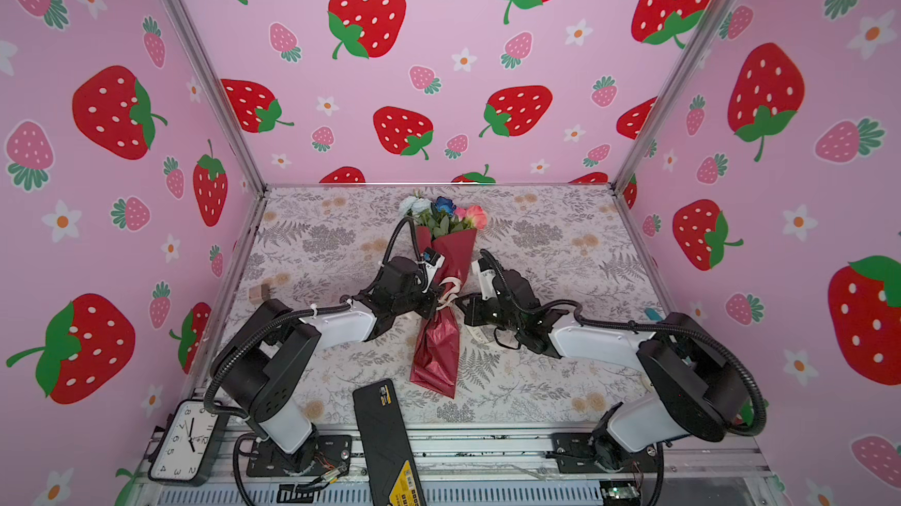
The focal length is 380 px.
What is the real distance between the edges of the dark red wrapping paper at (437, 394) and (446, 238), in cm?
39.7
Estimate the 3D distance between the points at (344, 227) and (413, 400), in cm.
53.1
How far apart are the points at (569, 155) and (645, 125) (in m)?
0.219
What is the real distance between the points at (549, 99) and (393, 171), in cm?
51.4
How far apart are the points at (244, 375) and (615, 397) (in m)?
0.767
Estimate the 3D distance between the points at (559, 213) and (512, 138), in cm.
27.6
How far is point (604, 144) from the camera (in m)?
1.172
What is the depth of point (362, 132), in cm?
113.4
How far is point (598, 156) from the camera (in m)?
1.199
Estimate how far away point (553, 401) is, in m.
0.822
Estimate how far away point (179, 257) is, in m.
0.861
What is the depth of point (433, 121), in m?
1.107
